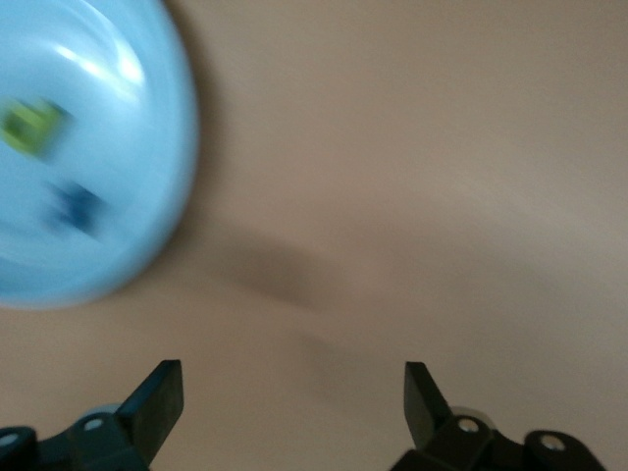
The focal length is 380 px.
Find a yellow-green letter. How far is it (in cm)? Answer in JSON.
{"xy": [32, 126], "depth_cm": 20.3}
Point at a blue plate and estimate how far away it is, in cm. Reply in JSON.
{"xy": [108, 156], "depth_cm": 20.8}
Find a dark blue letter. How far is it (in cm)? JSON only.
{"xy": [76, 207], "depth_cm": 21.4}
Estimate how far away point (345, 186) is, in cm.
21.2
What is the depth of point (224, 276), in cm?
22.5
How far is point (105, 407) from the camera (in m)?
0.24
